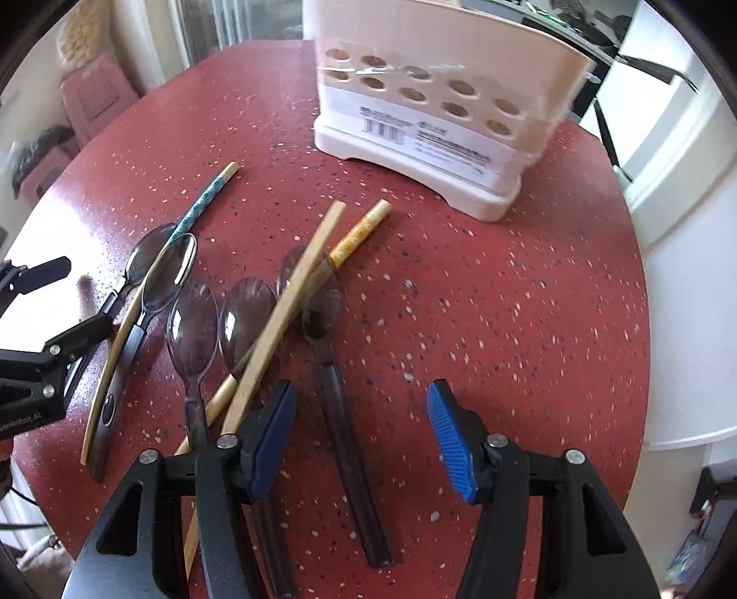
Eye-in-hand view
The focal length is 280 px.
The real-world distance between the beige perforated utensil holder located at <438, 96> and the spot at <357, 161> is approximately nine centimetres.
Between the beige perforated utensil holder located at <438, 96> and the spot at <357, 108>, the one more in the foreground is the beige perforated utensil holder located at <438, 96>.
Seen from the camera, the spot at <184, 447> lies at a depth of eleven centimetres.
